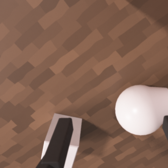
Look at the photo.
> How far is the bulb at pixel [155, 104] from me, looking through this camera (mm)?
The estimated depth of the bulb at pixel [155, 104] from the camera is 136 millimetres.
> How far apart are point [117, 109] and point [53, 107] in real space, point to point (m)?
The segment joining point [117, 109] and point [53, 107] has a length of 0.07 metres.
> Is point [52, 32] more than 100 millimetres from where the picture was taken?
Yes.
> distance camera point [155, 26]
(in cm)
Point [155, 26] sits 15 centimetres from the camera.
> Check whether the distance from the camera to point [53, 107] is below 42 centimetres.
Yes.
